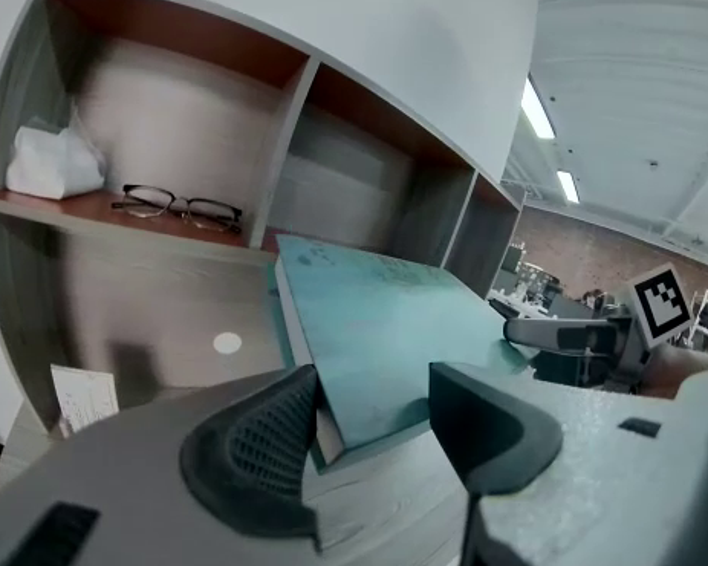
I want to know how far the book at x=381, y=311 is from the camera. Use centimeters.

13.5 centimeters or so.

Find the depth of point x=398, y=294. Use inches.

Close to 6.1 inches.

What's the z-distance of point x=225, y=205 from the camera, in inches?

Roughly 9.9 inches from the viewpoint.

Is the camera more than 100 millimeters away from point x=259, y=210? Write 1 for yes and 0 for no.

1

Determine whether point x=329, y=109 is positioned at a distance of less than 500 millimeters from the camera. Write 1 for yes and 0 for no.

1

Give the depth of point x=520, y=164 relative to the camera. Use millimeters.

Somewhere near 3153 millimeters.

